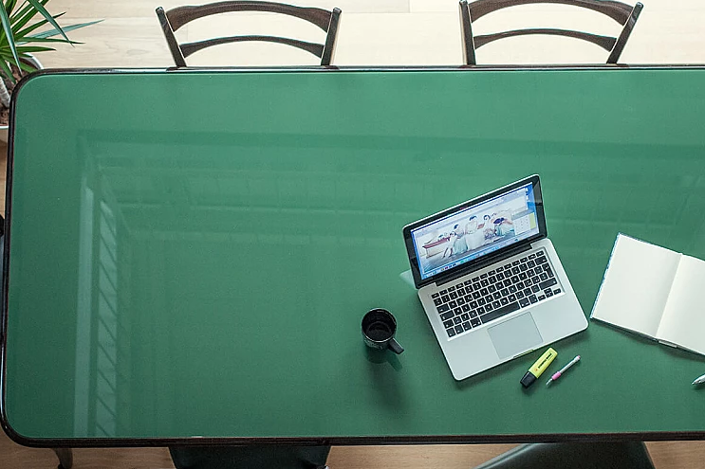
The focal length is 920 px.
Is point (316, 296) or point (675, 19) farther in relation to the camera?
point (675, 19)

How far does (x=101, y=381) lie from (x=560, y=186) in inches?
44.6

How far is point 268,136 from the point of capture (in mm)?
2204

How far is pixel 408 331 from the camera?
2029mm

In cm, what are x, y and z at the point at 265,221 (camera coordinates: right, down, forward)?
(-20, -3, 213)

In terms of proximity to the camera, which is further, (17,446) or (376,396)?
(17,446)

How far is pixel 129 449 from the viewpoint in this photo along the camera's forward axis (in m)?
2.67

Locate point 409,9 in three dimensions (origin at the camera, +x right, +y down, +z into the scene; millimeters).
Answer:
(194, -760, 3166)

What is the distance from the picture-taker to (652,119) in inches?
86.2

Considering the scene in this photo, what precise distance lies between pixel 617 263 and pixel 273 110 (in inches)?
34.7

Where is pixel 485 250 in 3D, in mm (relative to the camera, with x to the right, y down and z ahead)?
(296, 36, 2041)

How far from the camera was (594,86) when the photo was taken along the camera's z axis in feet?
7.27

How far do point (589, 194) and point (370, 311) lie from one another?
1.93 feet

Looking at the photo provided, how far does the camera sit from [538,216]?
2.03 meters

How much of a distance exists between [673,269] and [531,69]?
59cm

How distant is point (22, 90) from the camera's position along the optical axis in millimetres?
2245

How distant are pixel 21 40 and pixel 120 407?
3.88 ft

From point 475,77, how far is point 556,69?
0.20m

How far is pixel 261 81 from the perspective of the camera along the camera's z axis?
225 centimetres

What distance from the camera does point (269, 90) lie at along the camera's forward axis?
7.35 ft

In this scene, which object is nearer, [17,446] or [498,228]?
[498,228]
